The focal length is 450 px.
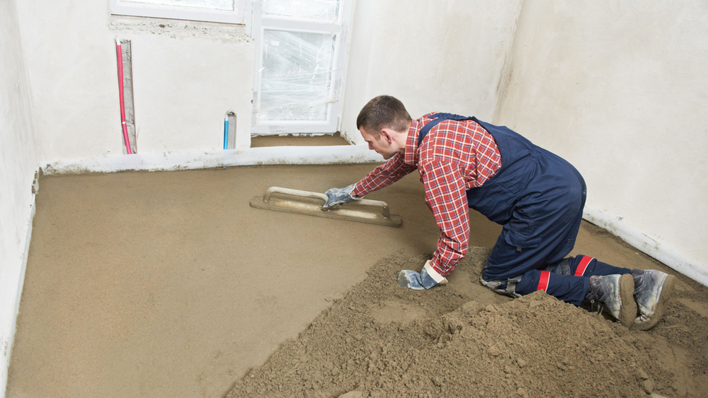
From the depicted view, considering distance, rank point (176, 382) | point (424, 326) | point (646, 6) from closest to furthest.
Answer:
point (176, 382)
point (424, 326)
point (646, 6)

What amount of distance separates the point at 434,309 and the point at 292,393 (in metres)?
0.78

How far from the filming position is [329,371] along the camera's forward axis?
159 cm

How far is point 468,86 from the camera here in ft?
11.9

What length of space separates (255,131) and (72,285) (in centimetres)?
192

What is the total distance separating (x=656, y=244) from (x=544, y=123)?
1125 millimetres

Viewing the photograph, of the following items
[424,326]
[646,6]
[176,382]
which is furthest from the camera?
[646,6]

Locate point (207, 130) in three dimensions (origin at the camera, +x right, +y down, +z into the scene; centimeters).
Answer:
(-100, -47, 308)

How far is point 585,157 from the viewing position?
10.0 ft

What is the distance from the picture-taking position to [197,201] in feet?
8.84

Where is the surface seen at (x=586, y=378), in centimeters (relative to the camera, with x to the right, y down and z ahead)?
(79, 61, 154)

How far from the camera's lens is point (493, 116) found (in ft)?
12.6

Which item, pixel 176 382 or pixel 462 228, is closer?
pixel 176 382

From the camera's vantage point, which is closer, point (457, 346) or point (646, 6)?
point (457, 346)

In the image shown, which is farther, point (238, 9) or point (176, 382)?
point (238, 9)

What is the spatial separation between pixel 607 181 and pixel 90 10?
3261 mm

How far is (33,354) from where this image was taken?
1.54 m

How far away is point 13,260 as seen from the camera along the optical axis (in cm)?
176

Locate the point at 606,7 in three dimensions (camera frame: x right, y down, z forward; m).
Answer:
(1.60, -1.21, 2.88)

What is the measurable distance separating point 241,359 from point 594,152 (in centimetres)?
256

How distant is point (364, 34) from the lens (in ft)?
11.2

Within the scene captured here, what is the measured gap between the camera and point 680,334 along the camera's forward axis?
1958 millimetres

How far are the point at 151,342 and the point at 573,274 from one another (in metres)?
1.85
